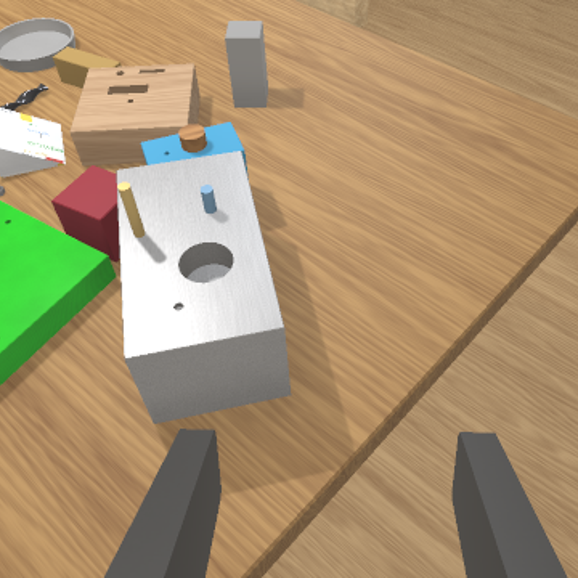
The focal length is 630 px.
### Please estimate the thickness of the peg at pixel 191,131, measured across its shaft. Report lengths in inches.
approximately 0.8 inches

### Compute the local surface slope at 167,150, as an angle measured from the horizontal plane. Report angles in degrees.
approximately 0 deg

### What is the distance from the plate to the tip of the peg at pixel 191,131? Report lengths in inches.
approximately 0.5 inches

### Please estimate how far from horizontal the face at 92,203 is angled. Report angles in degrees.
approximately 0 deg

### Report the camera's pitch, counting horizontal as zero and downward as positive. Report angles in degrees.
approximately 50 deg

